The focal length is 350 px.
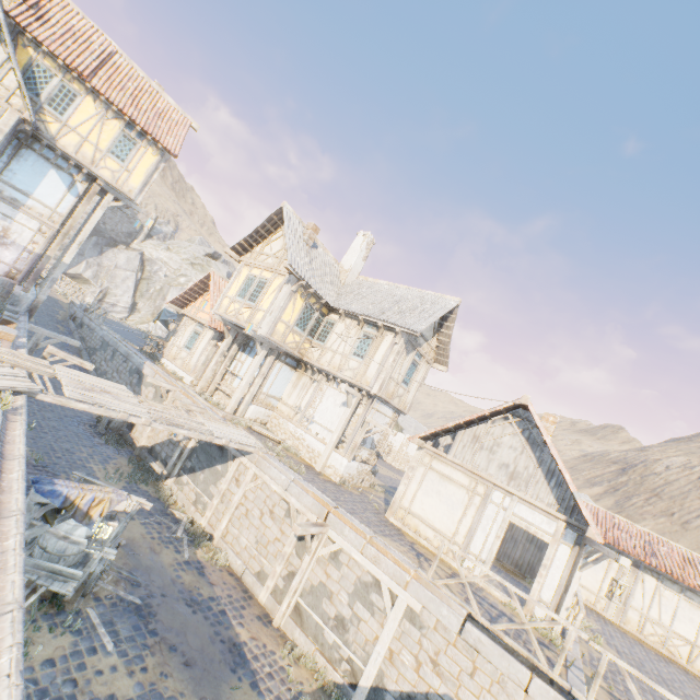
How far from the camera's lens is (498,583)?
12.3 meters

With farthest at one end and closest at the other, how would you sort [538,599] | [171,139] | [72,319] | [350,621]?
[72,319], [171,139], [538,599], [350,621]

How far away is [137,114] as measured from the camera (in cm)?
1634

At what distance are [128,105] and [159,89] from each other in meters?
3.14

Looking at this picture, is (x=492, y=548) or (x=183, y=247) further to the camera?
(x=183, y=247)

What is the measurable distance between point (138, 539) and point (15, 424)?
19.6 feet

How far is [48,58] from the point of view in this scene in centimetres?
1409

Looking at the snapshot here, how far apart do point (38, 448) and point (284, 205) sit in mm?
13570

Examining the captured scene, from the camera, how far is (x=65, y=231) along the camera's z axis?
52.2ft

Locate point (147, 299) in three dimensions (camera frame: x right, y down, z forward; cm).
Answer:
(-2844, -713, 4906)

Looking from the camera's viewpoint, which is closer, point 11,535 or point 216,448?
point 11,535

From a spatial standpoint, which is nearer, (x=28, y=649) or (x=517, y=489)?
(x=28, y=649)

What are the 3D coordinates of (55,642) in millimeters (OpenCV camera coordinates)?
(-5451, 5411, 6473)

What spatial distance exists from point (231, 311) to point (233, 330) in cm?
147

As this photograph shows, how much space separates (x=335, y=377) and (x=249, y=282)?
6.18 meters

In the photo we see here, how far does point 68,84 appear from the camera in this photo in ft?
47.9

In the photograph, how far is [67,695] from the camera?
19.0 ft

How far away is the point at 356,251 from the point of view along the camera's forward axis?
20219 millimetres

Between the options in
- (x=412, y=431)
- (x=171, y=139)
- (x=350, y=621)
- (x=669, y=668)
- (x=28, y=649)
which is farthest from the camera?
(x=412, y=431)

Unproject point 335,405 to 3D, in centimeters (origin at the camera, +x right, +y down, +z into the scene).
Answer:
(-69, 258, 1633)

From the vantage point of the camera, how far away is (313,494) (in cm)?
1101

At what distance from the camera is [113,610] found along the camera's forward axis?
7.70m

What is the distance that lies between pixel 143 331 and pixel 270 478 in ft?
96.3
